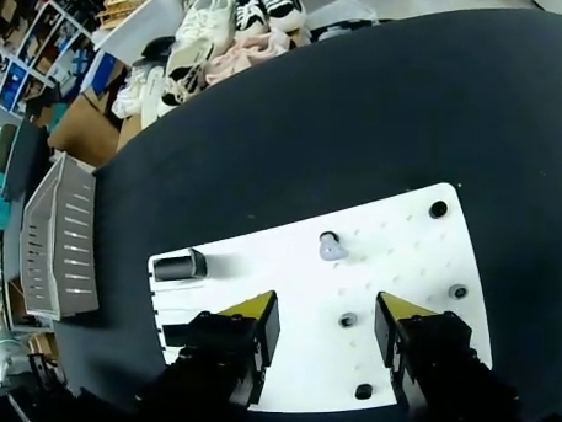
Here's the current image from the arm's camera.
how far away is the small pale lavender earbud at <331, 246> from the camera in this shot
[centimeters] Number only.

15.3

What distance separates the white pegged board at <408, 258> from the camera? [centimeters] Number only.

16.3

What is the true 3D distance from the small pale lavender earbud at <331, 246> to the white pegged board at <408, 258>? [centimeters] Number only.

6.0

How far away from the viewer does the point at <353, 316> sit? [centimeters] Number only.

16.3

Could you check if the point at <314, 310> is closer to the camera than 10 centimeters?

no

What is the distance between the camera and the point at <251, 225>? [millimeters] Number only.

224

